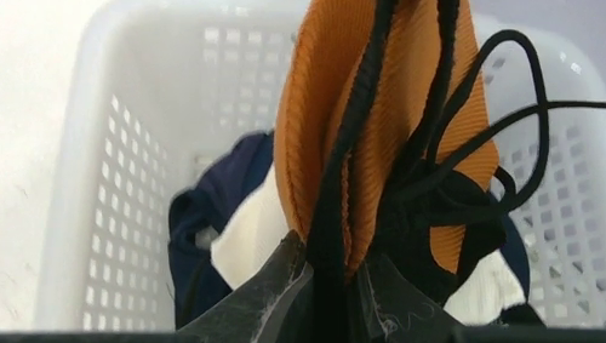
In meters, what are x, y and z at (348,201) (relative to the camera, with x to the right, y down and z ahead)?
(0.011, 0.007, 0.121)

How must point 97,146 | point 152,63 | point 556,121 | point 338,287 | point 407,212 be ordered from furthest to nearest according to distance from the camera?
point 556,121, point 152,63, point 97,146, point 407,212, point 338,287

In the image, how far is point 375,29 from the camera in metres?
0.117

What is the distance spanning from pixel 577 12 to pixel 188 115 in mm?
218

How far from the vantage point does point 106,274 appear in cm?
22.9

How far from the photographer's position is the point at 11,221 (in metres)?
0.304

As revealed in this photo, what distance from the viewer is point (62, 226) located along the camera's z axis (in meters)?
0.205

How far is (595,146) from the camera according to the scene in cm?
26.8

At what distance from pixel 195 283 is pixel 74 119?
9.4 cm

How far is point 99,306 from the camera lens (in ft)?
0.719

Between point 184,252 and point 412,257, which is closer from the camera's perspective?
point 412,257

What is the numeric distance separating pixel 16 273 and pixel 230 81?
6.19 inches

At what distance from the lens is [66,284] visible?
0.657 ft

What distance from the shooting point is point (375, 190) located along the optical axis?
0.127 m

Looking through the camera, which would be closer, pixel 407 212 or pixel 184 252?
pixel 407 212

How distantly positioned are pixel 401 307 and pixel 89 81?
7.26 inches

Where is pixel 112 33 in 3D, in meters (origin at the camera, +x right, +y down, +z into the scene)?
(-0.082, -0.060, 0.234)

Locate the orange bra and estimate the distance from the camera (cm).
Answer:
(315,120), 11.8 cm
